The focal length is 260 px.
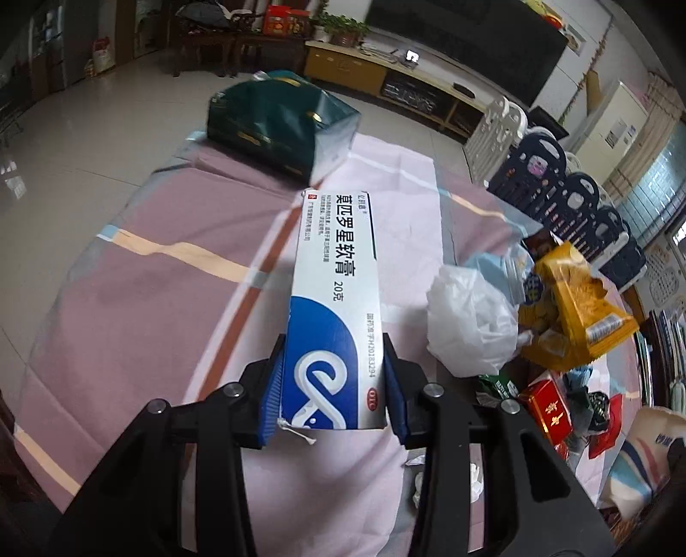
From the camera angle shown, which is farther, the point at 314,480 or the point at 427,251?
the point at 427,251

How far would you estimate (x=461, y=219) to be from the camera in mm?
289

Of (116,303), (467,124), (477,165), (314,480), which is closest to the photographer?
(314,480)

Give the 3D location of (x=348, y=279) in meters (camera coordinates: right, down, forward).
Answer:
(0.008, 0.002, 0.117)

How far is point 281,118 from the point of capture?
0.695ft

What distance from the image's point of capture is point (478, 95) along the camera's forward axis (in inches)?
66.11

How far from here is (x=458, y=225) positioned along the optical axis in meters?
0.279

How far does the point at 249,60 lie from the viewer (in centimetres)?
176.9

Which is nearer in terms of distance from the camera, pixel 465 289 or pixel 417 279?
pixel 465 289

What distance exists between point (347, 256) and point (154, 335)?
5.07 inches

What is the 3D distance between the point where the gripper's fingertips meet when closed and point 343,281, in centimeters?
3.6

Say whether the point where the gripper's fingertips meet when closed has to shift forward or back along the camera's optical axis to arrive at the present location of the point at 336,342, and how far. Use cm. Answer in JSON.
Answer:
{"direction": "back", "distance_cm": 2.9}

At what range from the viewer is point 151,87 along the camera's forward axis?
141.9 cm

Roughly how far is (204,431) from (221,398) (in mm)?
15

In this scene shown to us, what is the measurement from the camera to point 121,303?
0.455 ft

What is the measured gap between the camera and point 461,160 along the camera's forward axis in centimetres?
160.6

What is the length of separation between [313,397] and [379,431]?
7.9 cm

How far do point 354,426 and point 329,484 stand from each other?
0.234 feet

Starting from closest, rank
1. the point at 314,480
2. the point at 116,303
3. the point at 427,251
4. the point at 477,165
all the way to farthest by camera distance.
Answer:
the point at 314,480 < the point at 116,303 < the point at 427,251 < the point at 477,165

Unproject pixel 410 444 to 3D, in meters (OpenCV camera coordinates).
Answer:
(0.023, 0.049, 0.063)

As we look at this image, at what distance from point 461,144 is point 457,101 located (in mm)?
386

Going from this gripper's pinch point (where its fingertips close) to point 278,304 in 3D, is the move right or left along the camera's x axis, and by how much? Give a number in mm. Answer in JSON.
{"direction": "left", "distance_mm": 36}

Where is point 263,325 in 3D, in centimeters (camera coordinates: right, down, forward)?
(-4.4, 3.2, 16.2)

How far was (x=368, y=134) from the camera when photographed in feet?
4.611

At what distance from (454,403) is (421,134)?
200.4cm

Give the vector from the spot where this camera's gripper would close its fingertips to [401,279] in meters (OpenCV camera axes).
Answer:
(0.057, -0.032, 0.080)

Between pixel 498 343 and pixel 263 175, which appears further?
pixel 263 175
